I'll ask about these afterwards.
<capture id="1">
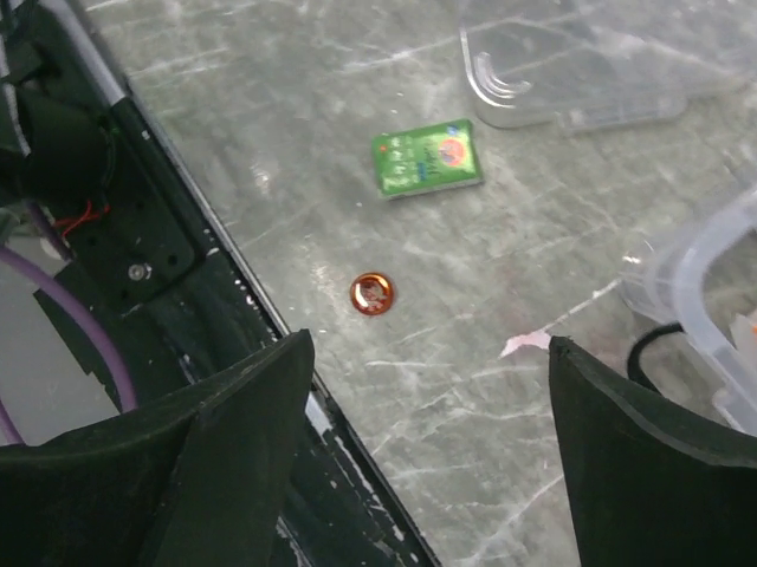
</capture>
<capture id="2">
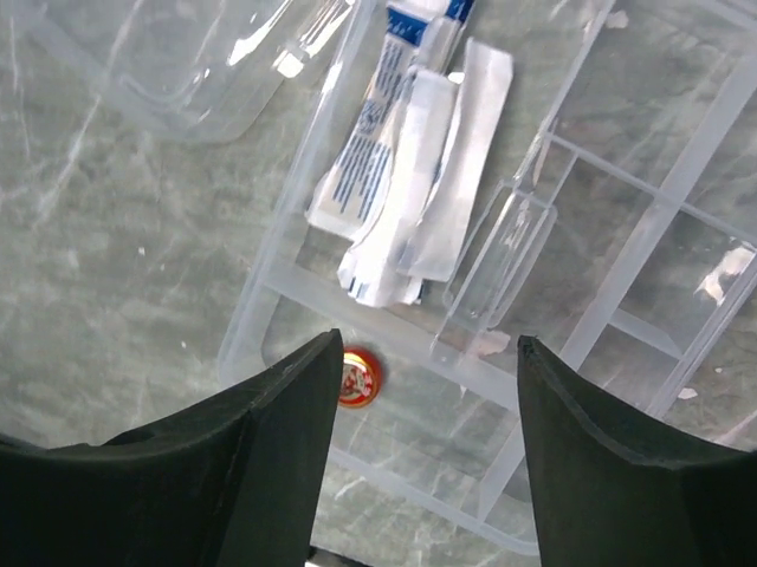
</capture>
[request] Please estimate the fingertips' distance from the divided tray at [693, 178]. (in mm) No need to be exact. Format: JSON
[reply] {"estimate_mm": 115}
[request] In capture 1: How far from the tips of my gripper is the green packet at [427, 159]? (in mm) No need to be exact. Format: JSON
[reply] {"estimate_mm": 165}
